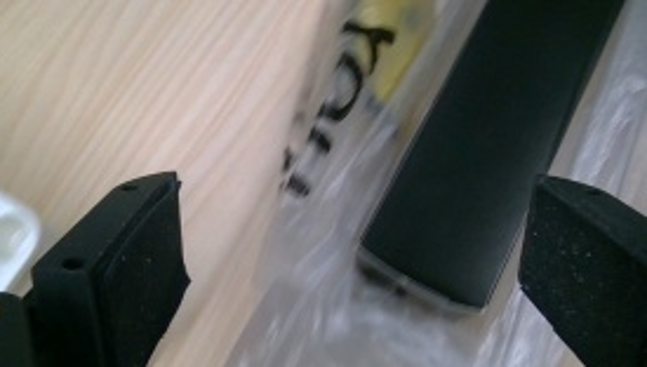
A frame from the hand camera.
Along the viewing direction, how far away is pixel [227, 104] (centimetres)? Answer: That's 26.0 centimetres.
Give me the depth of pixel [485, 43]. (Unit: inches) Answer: It's 9.3 inches away.
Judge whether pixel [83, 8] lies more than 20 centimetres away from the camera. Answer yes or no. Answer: yes
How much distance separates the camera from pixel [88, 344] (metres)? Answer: Maybe 0.069 metres.
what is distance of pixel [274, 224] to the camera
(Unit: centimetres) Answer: It's roughly 23.9 centimetres from the lens.
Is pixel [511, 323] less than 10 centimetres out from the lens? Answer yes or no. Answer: no
